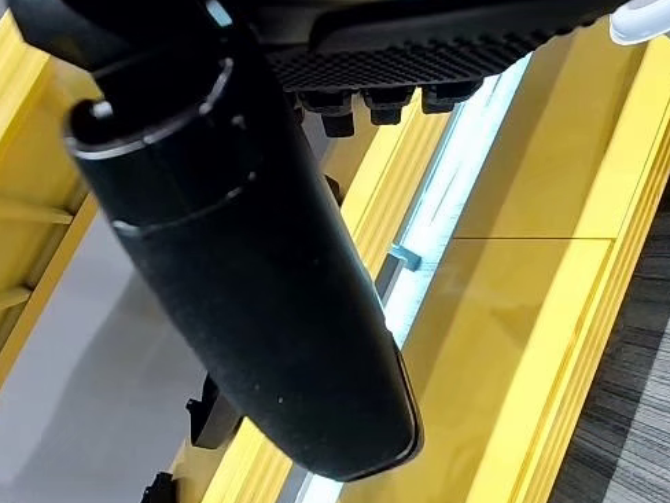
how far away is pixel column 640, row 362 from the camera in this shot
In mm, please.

698 mm

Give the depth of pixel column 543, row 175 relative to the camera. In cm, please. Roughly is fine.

82 cm

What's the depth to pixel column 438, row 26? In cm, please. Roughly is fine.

5 cm

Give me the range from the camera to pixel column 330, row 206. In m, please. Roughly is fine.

0.06 m

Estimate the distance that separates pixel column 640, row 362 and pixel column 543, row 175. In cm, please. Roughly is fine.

38 cm

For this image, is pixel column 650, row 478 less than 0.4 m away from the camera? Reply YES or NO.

NO

